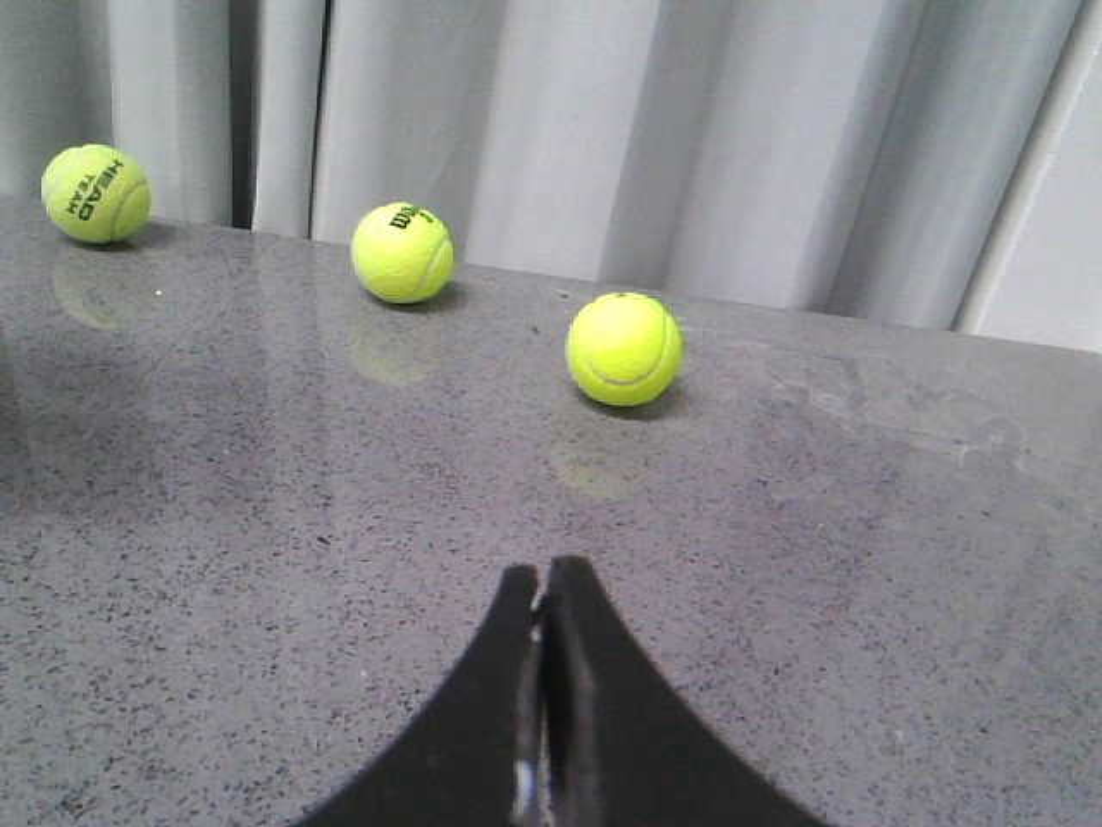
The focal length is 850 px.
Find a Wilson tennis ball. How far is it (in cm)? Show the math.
Pixel: (97, 197)
Endpoints: (96, 145), (96, 242)
Size in pixels = 242 - 145 = 97 px
Actual size ≈ 6.4 cm
Depth = focal length · actual size / size in pixels = 850 · 6.4 / 97 = 56.1 cm
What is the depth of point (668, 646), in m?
0.332
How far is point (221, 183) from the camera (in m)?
0.665
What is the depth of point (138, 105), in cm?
63.4
